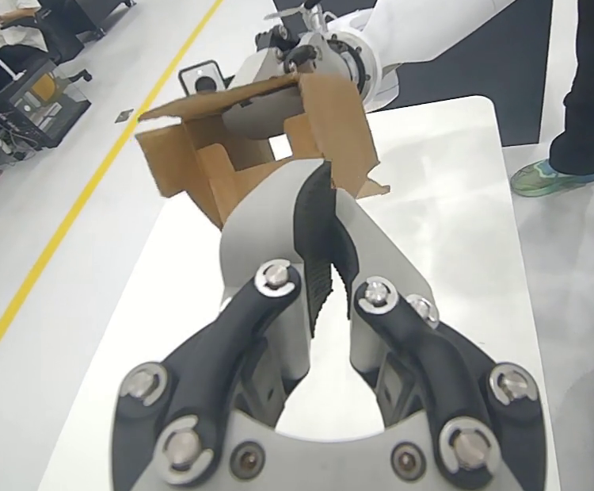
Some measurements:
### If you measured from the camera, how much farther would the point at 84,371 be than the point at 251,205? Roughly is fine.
138 centimeters.

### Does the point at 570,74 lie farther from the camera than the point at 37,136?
No.

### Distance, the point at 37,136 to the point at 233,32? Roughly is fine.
152 centimeters.

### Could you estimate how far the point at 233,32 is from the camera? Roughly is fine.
265 centimeters.

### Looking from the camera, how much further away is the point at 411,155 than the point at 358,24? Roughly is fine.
21 centimeters.

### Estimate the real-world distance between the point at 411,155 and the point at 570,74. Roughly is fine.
130 centimeters.

